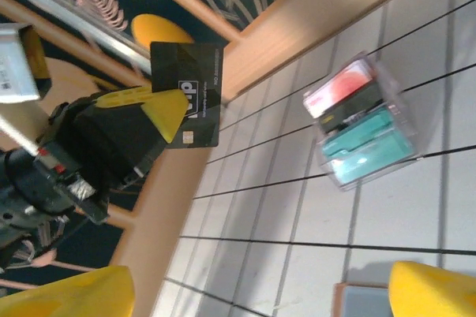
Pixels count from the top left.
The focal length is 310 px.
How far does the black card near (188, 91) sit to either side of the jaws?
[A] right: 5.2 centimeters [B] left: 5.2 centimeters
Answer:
B
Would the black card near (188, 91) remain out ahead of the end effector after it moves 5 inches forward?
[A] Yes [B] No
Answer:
A
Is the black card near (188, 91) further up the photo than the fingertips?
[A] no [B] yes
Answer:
B
